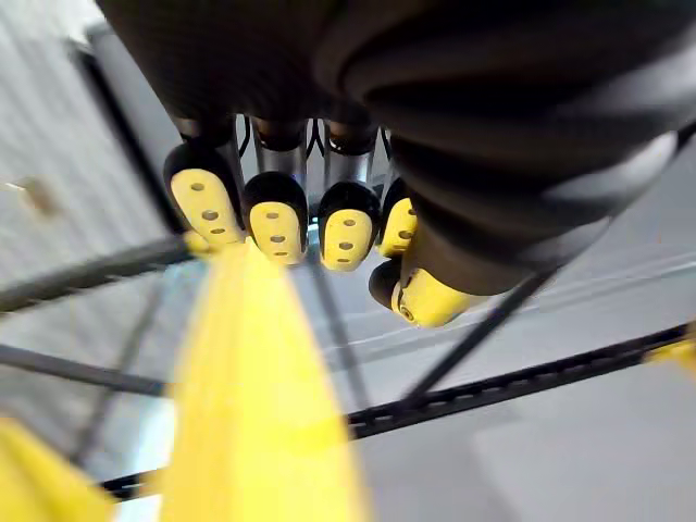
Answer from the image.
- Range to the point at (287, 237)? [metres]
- Approximately 0.116 metres.
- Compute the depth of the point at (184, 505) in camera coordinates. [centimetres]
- I'd estimate 10.2 centimetres.
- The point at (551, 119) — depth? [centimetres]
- It's roughly 4.5 centimetres from the lens.
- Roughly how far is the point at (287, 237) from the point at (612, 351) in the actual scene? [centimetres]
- They're about 71.2 centimetres apart.
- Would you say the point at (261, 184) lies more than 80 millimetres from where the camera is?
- Yes
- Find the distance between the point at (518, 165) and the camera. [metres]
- The depth is 0.052 metres.
